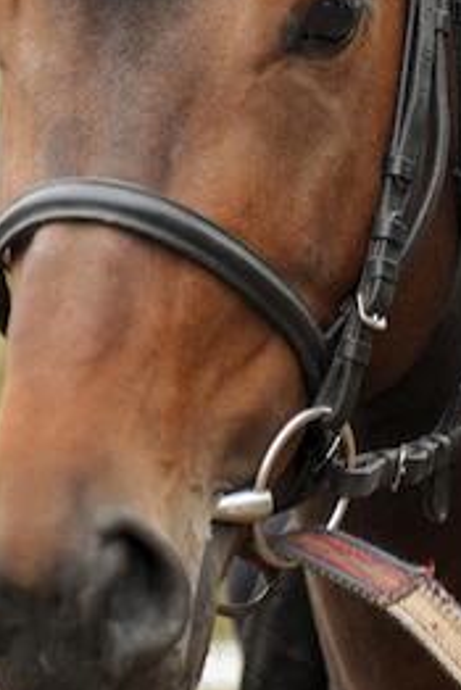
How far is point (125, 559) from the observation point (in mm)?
4007

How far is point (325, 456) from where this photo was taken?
459 cm

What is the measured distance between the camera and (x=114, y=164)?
425cm

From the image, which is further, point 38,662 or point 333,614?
point 333,614

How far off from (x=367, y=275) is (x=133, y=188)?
40 centimetres

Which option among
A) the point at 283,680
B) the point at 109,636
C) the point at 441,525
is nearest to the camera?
the point at 109,636

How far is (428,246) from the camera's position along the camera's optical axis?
187 inches

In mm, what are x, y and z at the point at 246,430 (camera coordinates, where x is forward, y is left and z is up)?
(4362, -15, -82)

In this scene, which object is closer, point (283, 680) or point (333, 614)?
point (333, 614)

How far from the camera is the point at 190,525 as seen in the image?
165 inches

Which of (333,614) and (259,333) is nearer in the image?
(259,333)

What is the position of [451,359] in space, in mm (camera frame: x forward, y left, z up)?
(5009, -244, -16)

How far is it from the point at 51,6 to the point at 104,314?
0.43 metres

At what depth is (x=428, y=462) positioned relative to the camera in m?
4.83

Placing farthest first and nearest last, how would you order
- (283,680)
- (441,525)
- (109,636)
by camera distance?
1. (283,680)
2. (441,525)
3. (109,636)

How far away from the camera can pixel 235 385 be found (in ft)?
14.2

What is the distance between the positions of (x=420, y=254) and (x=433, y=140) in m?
0.12

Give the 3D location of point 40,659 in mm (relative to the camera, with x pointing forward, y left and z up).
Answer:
(4008, 167, -277)

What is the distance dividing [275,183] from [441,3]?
469mm

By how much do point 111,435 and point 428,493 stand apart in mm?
981

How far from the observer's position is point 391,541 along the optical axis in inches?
199

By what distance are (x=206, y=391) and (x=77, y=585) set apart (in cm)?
40

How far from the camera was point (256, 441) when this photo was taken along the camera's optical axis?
4.40m
